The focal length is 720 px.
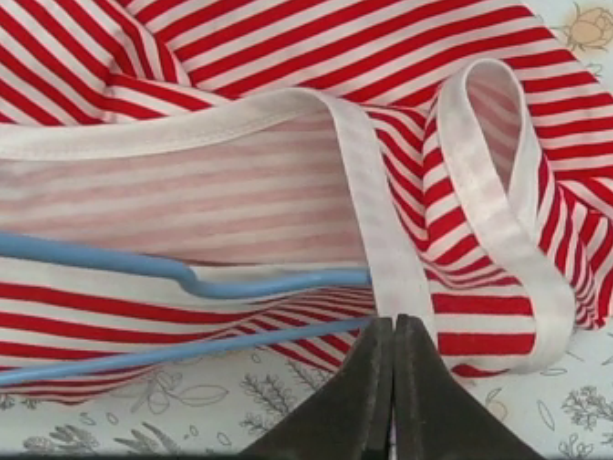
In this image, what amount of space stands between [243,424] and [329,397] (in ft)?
0.712

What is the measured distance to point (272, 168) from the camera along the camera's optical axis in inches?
10.18

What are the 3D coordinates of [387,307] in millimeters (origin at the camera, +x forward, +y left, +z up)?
(179, -21, -19)

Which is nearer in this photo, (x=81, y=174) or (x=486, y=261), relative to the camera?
(x=486, y=261)

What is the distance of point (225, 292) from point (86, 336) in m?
0.052

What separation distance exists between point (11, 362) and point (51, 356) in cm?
1.5

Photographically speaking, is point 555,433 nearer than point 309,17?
No

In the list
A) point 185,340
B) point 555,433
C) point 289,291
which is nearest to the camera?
point 289,291

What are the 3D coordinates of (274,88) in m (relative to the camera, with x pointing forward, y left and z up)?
(0.263, 0.011, 0.051)

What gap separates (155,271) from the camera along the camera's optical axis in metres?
0.242

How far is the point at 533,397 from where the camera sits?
0.953ft

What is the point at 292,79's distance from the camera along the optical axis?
0.859 ft

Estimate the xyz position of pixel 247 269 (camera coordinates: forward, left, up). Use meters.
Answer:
(0.263, 0.021, -0.014)

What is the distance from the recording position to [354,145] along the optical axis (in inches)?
8.52

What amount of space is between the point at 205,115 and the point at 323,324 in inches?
3.29

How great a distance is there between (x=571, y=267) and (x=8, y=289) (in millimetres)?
196

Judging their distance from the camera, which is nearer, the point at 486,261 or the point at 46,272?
the point at 486,261

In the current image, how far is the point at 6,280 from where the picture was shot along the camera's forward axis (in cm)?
26.0

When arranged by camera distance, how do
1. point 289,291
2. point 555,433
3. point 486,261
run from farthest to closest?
point 555,433 → point 289,291 → point 486,261

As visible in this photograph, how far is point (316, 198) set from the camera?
259mm

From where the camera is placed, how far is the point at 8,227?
0.879ft

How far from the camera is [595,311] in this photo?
26.6 cm

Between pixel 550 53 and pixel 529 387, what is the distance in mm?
136
